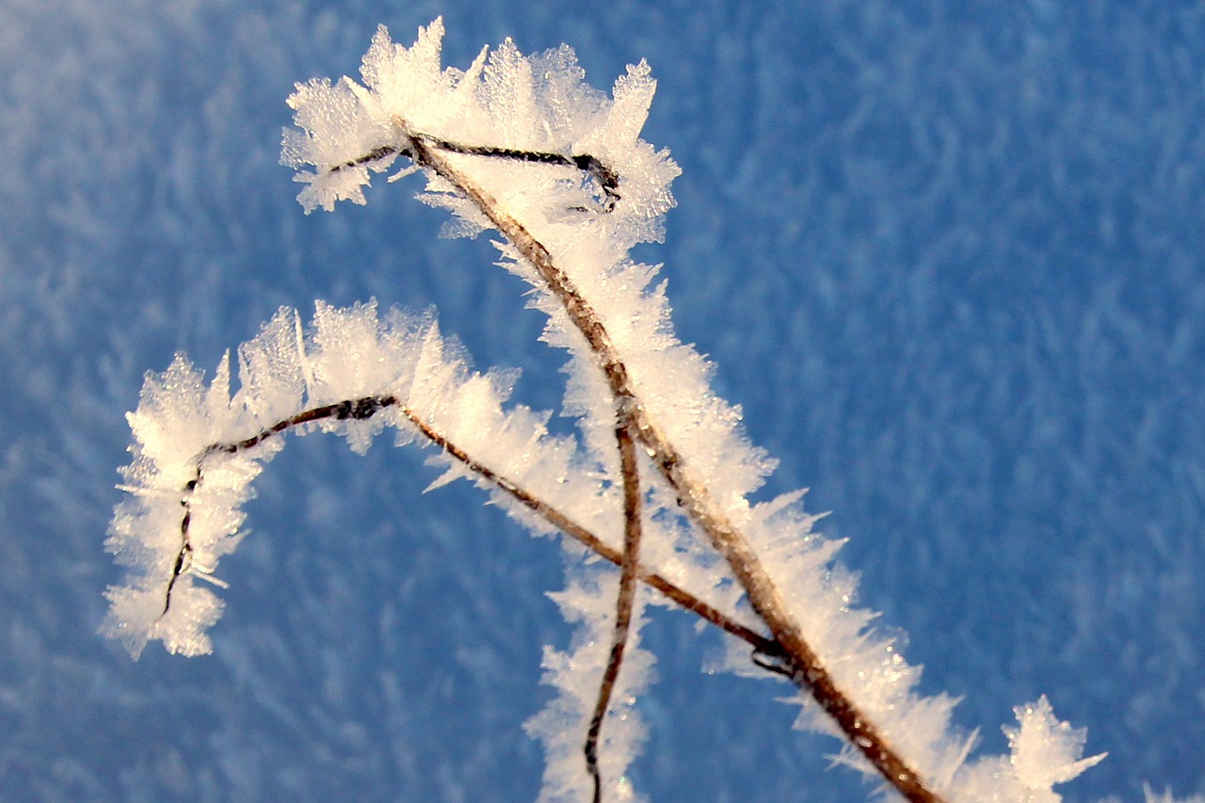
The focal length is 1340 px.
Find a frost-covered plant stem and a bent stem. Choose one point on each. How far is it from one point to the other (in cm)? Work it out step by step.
Frost-covered plant stem: pixel (587, 484), depth: about 10.5 cm
Bent stem: pixel (683, 485), depth: about 9.7 cm
Gap in the image plane: about 0.7 cm
Depth gap = 10.5 - 9.7 = 0.8 cm
Total distance = sqrt(gap in the image plane^2 + depth gap^2) = sqrt(0.7^2 + 0.8^2) = 1.1 cm
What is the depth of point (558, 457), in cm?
10.6
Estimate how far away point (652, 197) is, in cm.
10.8
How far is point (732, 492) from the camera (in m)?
0.10
